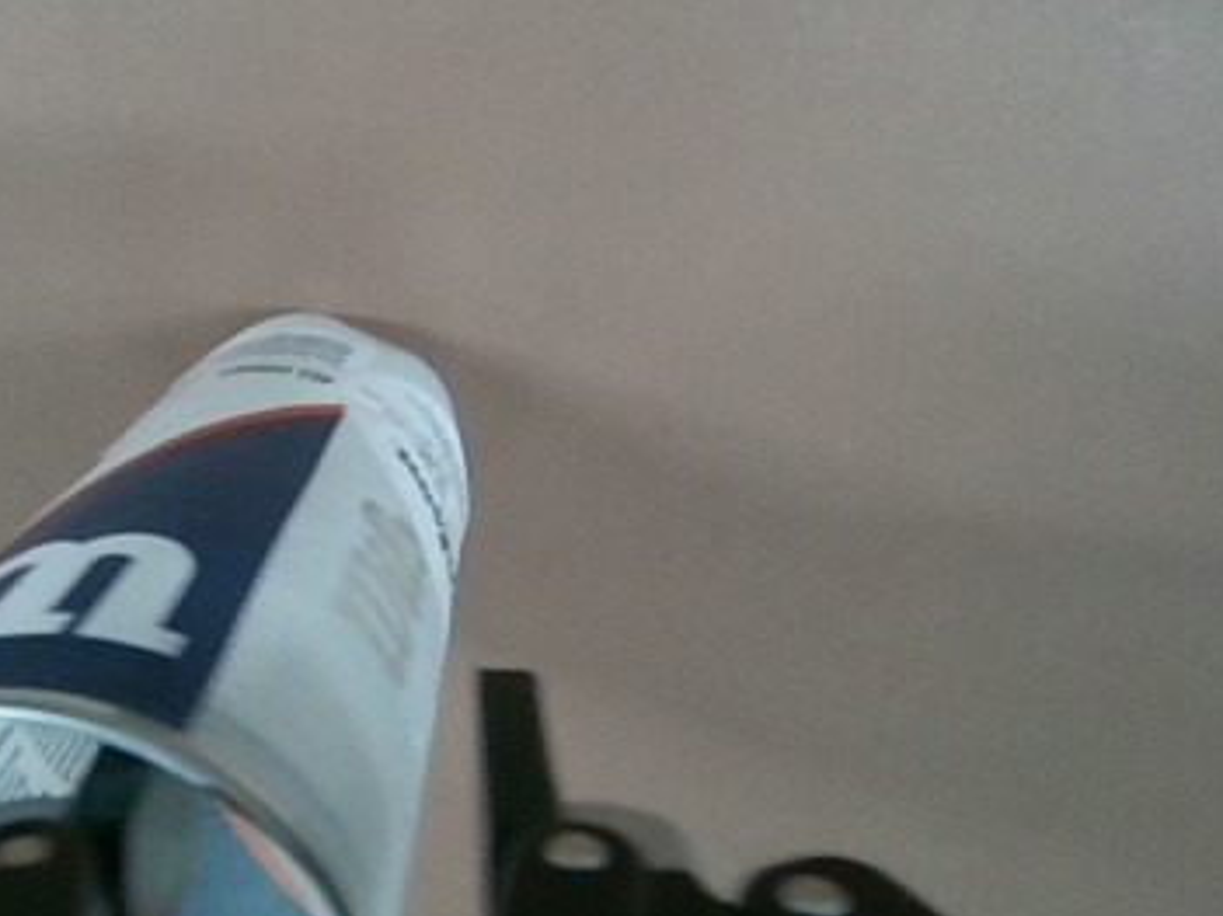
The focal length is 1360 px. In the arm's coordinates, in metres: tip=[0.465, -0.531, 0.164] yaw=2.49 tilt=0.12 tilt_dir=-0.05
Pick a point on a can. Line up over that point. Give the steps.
Can: at (221, 611)
Spot straight below the gripper: (330, 797)
Error right in the picture: about -0.013 m
Error up in the picture: about 0.023 m
Picture right, in the arm's axes = (cos(yaw), sin(yaw)) = (cos(2.49), sin(2.49)) = (-0.795, 0.606)
Picture up, in the arm's axes = (-sin(yaw), cos(yaw)) = (-0.606, -0.795)
Move = error right * picture right + error up * picture up = -0.013 * (-0.795, 0.606) + 0.023 * (-0.606, -0.795) = (-0.004, -0.026) m
New position = tip + move = (0.465, -0.531) + (-0.004, -0.026) = (0.461, -0.557) m
Length of the move = sqrt((-0.004)^2 + (-0.026)^2) = 0.026 m
Already lined up (within 0.02 m)? 0.026 >= 0.02, so no
